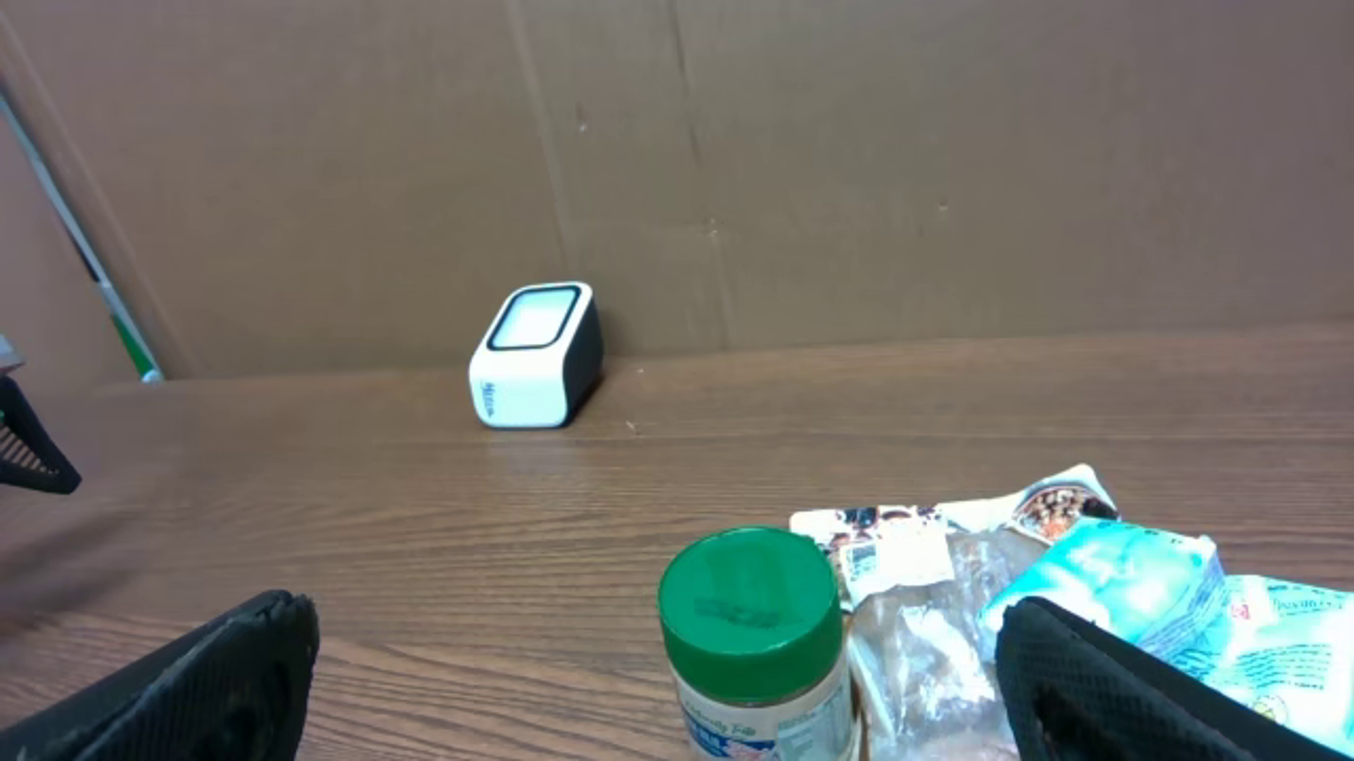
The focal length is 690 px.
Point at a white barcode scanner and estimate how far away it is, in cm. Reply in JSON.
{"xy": [538, 356], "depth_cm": 56.6}
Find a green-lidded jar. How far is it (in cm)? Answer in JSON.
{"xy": [749, 605], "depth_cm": 23.7}
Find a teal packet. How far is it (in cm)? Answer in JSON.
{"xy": [1130, 573], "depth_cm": 23.7}
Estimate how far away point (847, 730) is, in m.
0.253
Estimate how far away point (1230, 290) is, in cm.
52.1
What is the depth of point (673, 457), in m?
0.501
